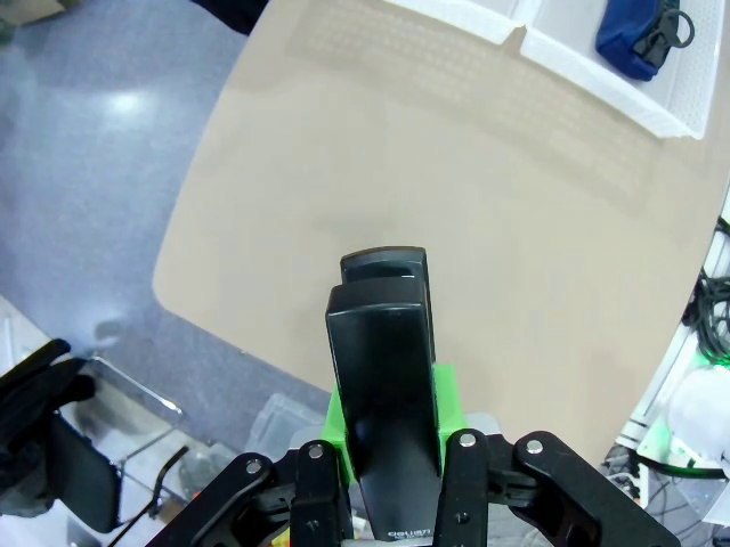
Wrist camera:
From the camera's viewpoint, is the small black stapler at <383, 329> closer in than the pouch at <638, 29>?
Yes
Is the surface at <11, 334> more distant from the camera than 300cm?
No
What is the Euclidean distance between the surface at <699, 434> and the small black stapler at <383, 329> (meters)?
Approximately 0.652m
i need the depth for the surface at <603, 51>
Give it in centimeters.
Approximately 35.1cm
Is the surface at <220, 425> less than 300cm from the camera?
Yes
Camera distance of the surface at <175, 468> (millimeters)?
Approximately 1445mm
